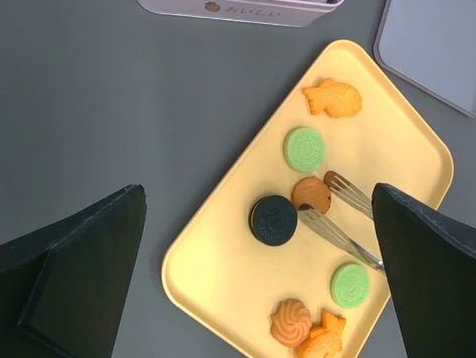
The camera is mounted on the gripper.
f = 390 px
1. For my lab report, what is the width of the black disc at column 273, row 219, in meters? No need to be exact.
About 0.05 meters.
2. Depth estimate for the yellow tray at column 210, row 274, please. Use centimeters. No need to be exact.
About 34 centimeters.
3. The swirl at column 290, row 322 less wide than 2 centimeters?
No.
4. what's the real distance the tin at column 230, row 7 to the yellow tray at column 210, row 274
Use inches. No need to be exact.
About 9 inches.
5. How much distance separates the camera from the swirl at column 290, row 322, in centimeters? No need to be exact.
About 35 centimeters.
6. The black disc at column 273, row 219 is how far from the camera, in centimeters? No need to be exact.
About 36 centimeters.
